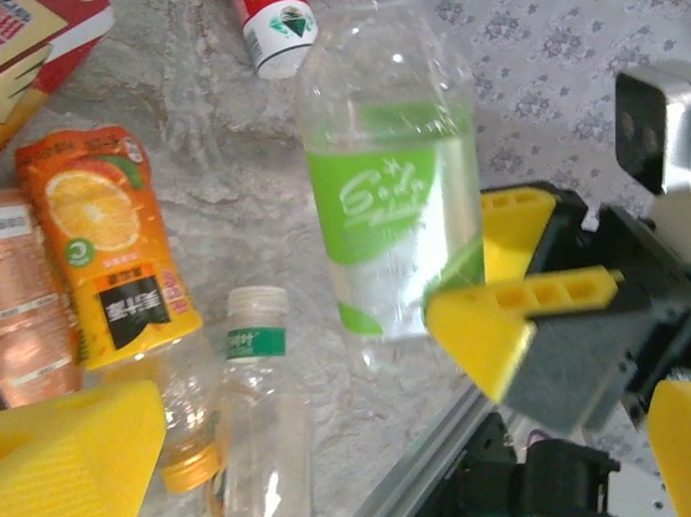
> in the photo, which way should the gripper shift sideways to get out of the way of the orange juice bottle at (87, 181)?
right
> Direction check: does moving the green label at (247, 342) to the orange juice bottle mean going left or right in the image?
left
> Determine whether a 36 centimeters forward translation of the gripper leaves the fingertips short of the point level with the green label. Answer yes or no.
No
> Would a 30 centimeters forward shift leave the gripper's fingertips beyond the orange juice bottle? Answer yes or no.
Yes
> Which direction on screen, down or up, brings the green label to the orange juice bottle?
up
